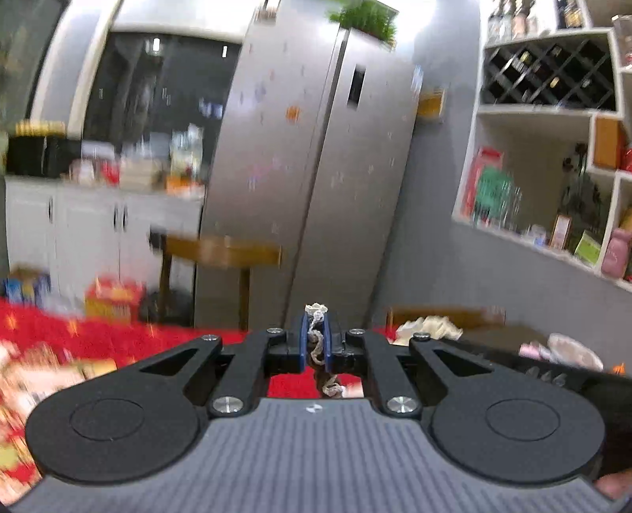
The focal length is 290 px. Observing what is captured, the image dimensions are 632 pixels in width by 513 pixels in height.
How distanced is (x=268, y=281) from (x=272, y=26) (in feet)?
3.837

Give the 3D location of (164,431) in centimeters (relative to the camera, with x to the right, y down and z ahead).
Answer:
(-3.1, 3.7, 4.5)

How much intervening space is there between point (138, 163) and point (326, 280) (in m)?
1.203

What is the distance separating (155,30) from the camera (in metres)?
1.395

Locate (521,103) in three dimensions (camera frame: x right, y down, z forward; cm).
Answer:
(82.9, -58.4, 87.3)

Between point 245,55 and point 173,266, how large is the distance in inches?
45.49

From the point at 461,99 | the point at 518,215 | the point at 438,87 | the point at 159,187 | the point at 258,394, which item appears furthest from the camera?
the point at 159,187

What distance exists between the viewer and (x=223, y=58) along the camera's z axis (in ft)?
5.482

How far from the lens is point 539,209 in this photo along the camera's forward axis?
946mm

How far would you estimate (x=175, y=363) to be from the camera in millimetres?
78

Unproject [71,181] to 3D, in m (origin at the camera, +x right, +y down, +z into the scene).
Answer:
(-1.360, -0.373, 1.189)

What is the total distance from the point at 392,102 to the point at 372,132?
201 millimetres

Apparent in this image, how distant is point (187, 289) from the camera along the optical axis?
5.024ft

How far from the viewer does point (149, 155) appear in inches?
55.18

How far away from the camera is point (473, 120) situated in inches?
44.03

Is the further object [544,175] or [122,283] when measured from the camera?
[122,283]

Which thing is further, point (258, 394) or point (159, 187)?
point (159, 187)

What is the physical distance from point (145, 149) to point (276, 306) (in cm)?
111.8

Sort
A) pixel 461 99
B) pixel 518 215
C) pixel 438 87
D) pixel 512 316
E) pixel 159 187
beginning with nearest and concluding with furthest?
pixel 512 316, pixel 518 215, pixel 461 99, pixel 438 87, pixel 159 187

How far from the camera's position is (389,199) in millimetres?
1459

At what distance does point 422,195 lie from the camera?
1405 mm

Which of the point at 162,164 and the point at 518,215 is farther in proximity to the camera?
the point at 162,164

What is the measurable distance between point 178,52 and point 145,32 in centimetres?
33.7
